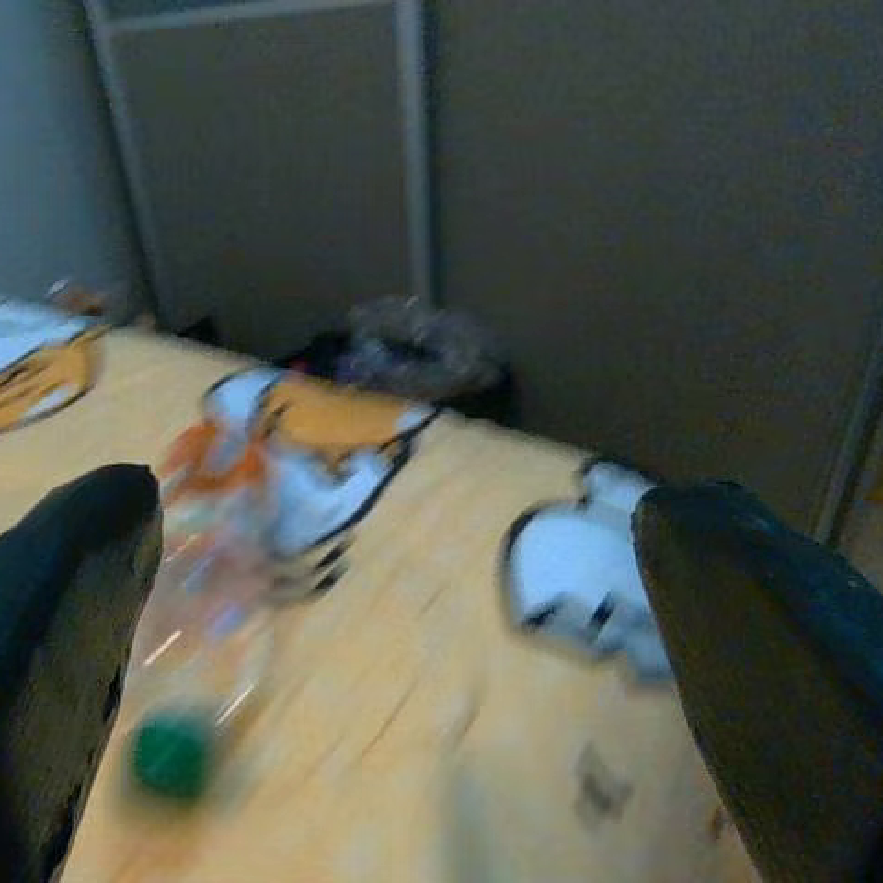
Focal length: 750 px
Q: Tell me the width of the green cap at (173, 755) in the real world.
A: about 1.0 inches
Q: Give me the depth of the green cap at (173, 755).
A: about 9.0 inches
